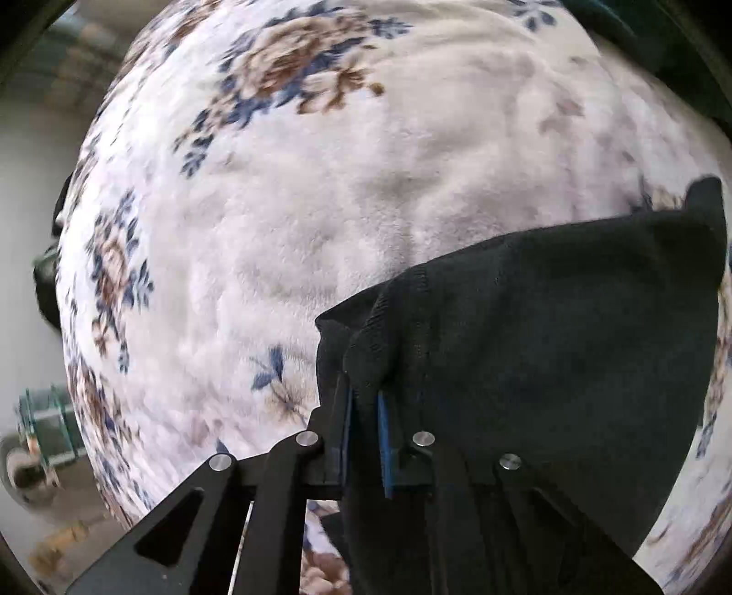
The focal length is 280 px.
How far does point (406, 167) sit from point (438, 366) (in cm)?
10.3

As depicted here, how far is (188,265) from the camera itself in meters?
0.189

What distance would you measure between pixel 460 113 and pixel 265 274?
0.498 ft

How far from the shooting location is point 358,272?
0.492 feet

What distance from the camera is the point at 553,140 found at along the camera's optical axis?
0.111m

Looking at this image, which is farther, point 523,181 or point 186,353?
point 186,353

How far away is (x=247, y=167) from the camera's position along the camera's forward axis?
0.547 ft

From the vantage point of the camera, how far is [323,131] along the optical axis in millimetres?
149

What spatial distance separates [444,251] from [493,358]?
0.057 m

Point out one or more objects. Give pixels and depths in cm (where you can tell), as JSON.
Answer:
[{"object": "garment", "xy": [549, 330], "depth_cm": 10.9}, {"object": "green cart", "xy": [46, 435]}, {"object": "blanket", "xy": [320, 192], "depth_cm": 15.4}]

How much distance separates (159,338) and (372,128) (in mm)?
243

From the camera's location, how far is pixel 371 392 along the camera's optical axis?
110mm

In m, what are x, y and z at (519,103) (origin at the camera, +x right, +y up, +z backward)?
(0.087, 0.118, -0.114)

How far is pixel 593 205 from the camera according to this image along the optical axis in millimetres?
108

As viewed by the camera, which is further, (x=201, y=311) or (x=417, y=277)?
(x=201, y=311)

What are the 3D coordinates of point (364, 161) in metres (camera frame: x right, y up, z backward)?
(-0.003, 0.082, -0.144)

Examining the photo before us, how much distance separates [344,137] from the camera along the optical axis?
0.145 meters
